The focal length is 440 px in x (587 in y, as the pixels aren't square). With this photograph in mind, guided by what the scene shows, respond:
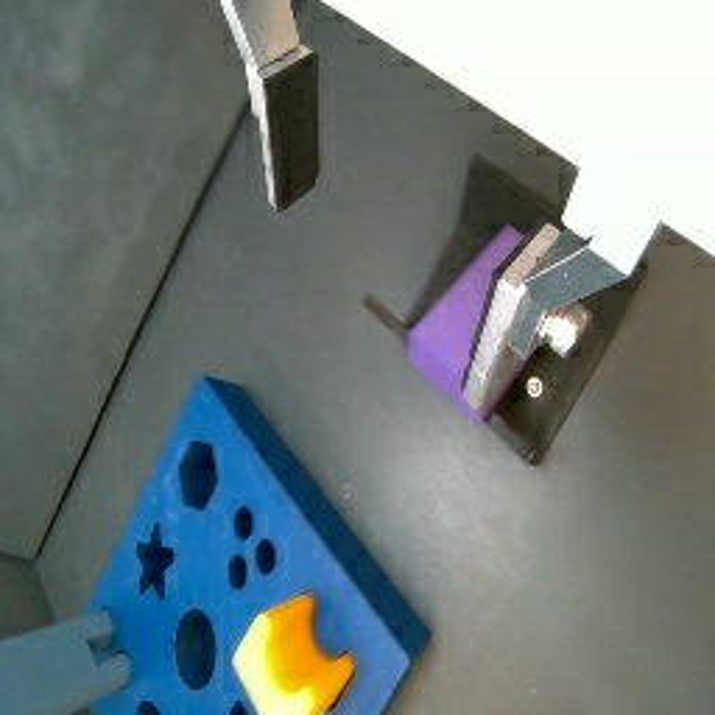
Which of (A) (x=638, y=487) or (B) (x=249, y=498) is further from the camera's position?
(B) (x=249, y=498)

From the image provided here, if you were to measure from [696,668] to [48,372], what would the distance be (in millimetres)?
566

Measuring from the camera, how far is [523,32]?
0.219 ft

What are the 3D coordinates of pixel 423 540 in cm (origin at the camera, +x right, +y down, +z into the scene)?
(5.3, 9.7, 31.4)

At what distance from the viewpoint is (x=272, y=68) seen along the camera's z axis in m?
0.14

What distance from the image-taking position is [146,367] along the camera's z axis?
464 millimetres

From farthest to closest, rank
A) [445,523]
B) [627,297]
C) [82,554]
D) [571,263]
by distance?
[82,554], [445,523], [627,297], [571,263]

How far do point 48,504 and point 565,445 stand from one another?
20.75 inches

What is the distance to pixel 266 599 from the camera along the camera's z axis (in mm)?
307

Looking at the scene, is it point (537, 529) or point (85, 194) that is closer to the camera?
point (537, 529)

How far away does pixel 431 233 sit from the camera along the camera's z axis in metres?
0.34

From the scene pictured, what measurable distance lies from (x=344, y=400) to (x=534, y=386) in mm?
144

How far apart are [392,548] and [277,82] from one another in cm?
25.8

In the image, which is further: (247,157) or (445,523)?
(247,157)

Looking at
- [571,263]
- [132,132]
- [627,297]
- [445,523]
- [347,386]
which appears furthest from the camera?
[132,132]

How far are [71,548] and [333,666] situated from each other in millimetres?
369

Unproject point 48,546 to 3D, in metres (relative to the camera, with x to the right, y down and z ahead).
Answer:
(-0.344, 0.160, 0.496)

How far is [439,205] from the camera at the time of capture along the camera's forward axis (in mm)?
342

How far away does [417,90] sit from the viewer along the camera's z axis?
0.36m

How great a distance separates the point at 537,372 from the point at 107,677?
1.193 feet

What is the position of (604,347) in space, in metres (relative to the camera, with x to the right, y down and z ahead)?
(0.161, -0.006, 0.274)

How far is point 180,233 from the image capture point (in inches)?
18.03

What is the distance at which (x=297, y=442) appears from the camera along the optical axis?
371mm
